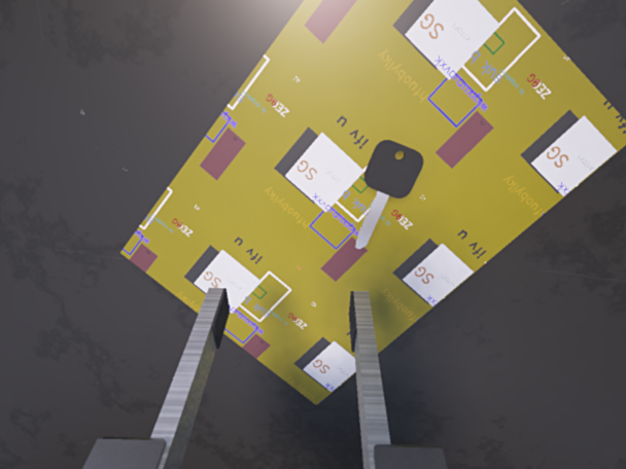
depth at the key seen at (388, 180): 16.3 cm
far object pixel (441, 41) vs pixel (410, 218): pixel (410, 218)
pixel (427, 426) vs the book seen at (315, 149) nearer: the book seen at (315, 149)
